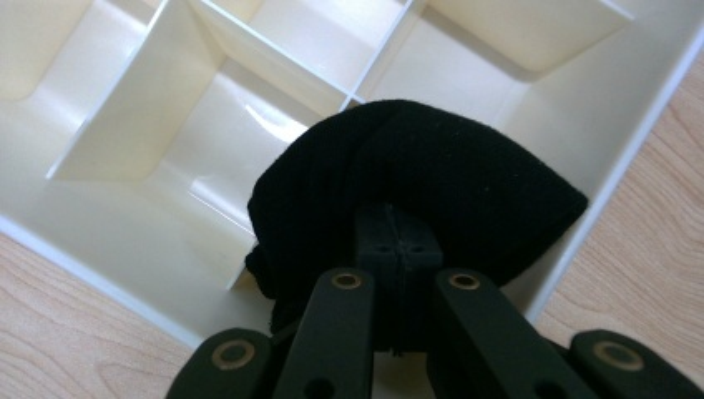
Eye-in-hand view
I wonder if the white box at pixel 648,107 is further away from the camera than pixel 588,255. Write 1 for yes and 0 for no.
0
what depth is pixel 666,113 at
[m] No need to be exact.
0.16 metres
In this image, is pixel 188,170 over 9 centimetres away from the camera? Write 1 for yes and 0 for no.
1
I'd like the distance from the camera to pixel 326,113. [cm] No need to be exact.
14 centimetres
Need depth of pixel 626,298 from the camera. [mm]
155 millimetres
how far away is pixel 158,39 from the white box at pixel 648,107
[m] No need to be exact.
0.12 metres
